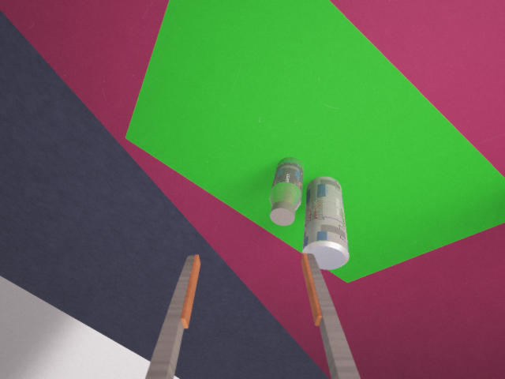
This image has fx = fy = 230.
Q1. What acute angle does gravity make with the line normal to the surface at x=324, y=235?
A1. Approx. 90°.

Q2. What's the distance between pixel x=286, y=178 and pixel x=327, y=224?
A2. Approx. 78mm.

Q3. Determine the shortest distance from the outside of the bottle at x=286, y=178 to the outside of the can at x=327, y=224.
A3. Approx. 16mm.

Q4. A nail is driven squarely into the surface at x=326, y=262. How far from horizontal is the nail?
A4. Approx. 90°.

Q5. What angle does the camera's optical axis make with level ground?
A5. Approx. 49°.

